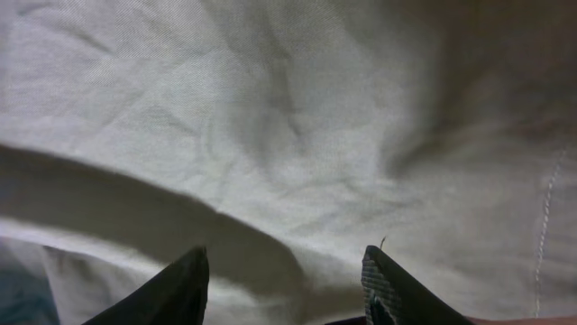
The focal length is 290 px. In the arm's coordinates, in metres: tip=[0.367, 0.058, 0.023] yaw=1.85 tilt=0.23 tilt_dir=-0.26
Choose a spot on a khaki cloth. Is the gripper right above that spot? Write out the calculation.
Khaki cloth: pixel (270, 117)
Where the gripper would land: (296, 195)
Error right in the picture ≈ -0.009 m
Error up in the picture ≈ 0.036 m
Picture right, in the arm's axes = (cos(yaw), sin(yaw)) = (cos(1.85), sin(1.85)) = (-0.276, 0.961)
Picture up, in the arm's axes = (-sin(yaw), cos(yaw)) = (-0.961, -0.276)
Move = error right × picture right + error up × picture up = -0.009 × (-0.276, 0.961) + 0.036 × (-0.961, -0.276) = (-0.032, -0.019) m
New position = tip + move = (0.367, 0.058) + (-0.032, -0.019) = (0.335, 0.039) m
Distance to move = √((-0.032)² + (-0.019)²) = 0.037 m
Lined up (within 0.02 m)? 0.037 ≥ 0.02, so no
